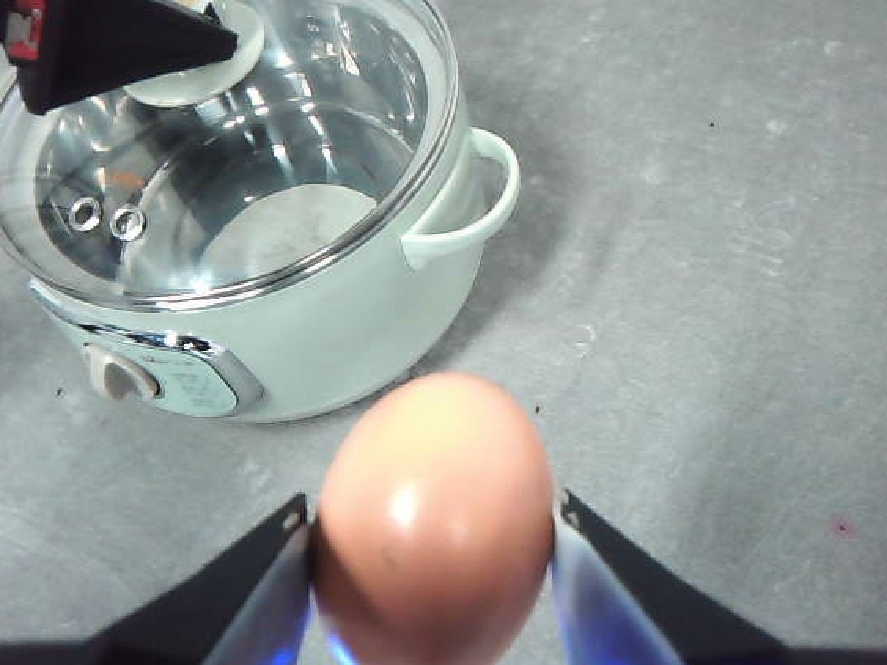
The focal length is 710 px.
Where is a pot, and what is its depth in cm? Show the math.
Position in the image: (294, 340)
Edges: (41, 302), (465, 112)
Size in pixels = √((465 − 41)² + (302 − 112)²) = 465 px
Physical size ≈ 21.8 cm
Depth = focal length × physical size / size in pixels = 710 × 21.8 / 465 = 33.3 cm
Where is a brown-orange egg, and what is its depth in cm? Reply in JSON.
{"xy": [431, 527], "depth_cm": 10.6}
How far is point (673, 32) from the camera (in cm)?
52.3
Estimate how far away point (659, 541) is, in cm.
35.7
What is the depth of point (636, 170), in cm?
46.9
